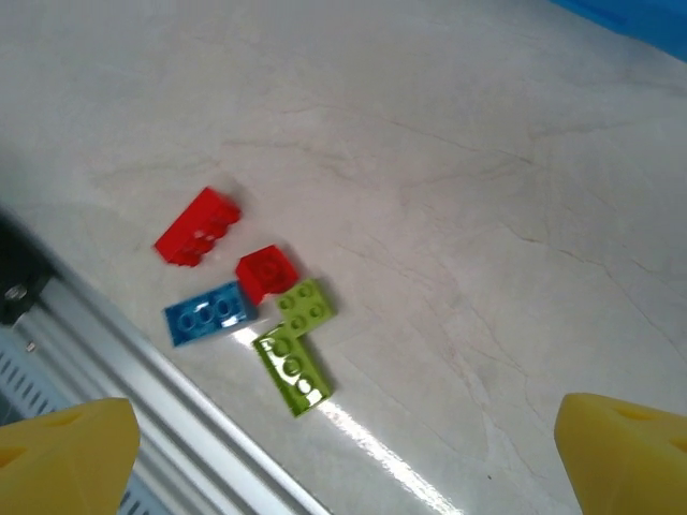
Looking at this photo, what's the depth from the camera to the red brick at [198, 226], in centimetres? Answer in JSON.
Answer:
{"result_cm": 30.8}
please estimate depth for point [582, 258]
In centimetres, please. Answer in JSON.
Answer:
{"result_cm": 27.3}
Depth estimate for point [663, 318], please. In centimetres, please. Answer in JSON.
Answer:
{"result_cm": 25.9}
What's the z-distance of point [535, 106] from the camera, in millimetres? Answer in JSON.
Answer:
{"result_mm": 288}
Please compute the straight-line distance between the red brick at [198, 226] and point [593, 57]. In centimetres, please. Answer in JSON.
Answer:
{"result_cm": 29.8}
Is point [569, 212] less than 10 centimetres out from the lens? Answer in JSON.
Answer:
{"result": false}
